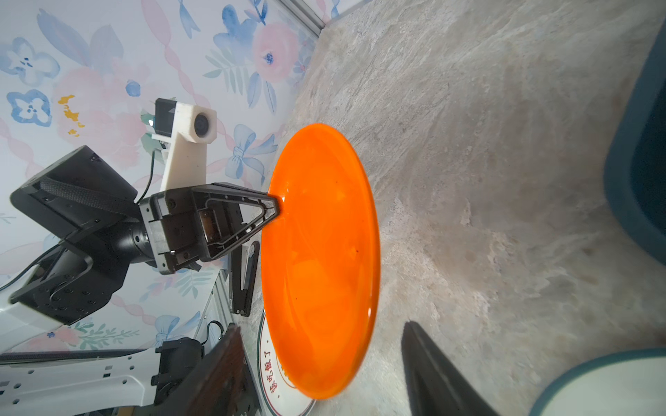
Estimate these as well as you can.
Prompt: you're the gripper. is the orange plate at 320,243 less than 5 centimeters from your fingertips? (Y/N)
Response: N

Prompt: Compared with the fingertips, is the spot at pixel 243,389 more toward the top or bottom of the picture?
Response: bottom

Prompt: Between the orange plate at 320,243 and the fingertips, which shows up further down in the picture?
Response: the fingertips

